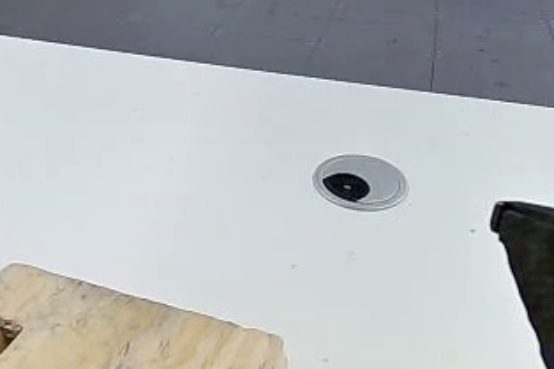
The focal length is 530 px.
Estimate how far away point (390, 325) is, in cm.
25.1
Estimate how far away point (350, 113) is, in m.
0.40
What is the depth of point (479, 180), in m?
0.34
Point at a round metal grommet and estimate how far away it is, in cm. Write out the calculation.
Location: (359, 182)
Edge pixels: (314, 182), (406, 182)
Size in pixels = 406 - 314 = 92 px
Real size ≈ 5.7 cm
Distance = focal length * real size / size in pixels = 530 * 5.7 / 92 = 32.8 cm
